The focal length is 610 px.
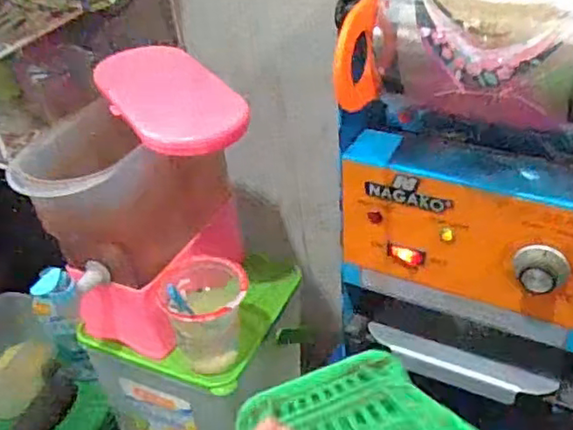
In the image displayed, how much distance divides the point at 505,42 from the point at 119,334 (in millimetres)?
544

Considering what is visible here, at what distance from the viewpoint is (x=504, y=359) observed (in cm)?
52.4

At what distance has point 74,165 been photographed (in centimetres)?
66.3

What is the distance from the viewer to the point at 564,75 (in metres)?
0.312

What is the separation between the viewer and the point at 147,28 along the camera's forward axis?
2.734 feet

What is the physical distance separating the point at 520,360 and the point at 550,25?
1.023ft

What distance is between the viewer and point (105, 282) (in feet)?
2.155

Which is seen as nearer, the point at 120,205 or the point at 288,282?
the point at 120,205

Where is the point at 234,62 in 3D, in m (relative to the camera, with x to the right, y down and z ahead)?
(-0.071, -0.208, 0.842)

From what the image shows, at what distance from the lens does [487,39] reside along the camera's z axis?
1.057 ft

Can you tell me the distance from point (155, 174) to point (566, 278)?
15.56 inches

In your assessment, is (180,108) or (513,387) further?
(180,108)

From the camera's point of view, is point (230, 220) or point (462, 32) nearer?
point (462, 32)

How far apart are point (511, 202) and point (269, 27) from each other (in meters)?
0.513

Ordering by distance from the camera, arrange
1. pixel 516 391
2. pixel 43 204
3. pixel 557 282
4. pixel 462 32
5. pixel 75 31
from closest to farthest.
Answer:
pixel 462 32 → pixel 557 282 → pixel 516 391 → pixel 43 204 → pixel 75 31

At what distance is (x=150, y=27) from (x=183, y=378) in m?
0.466

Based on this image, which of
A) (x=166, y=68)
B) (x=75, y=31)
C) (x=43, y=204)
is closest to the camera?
(x=43, y=204)

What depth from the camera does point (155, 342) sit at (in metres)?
0.692

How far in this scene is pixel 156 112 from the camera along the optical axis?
606 mm

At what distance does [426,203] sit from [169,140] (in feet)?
0.845

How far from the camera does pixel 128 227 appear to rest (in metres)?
0.611

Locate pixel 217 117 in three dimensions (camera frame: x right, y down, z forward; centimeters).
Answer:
(-6.7, -9.4, 59.3)

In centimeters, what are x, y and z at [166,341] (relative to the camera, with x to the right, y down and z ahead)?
(-13.4, 14.1, 69.0)
